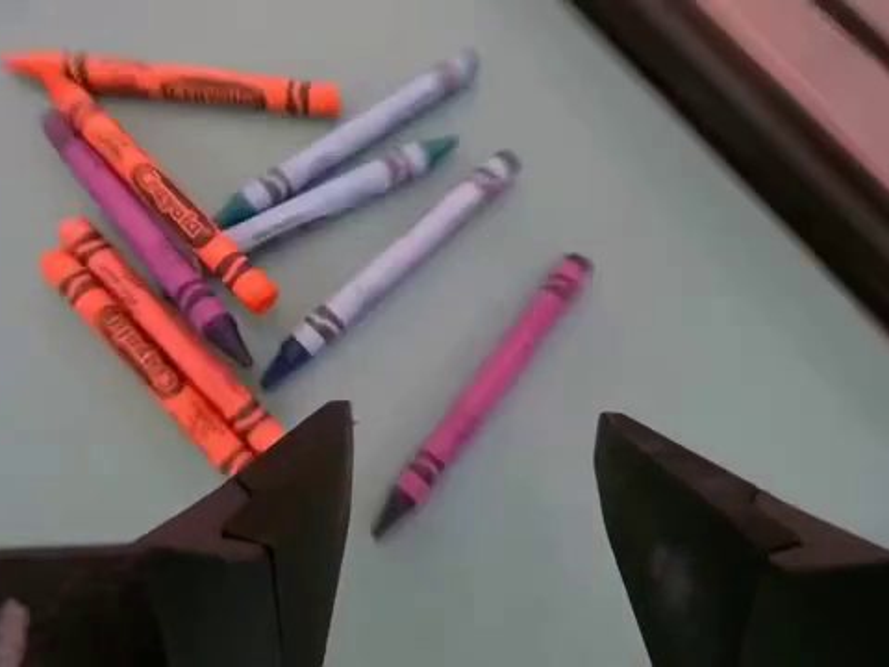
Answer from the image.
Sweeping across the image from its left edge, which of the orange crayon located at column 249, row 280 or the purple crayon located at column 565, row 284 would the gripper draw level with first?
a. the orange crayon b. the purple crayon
a
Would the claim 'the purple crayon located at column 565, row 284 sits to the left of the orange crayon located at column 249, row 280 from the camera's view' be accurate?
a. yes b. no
b
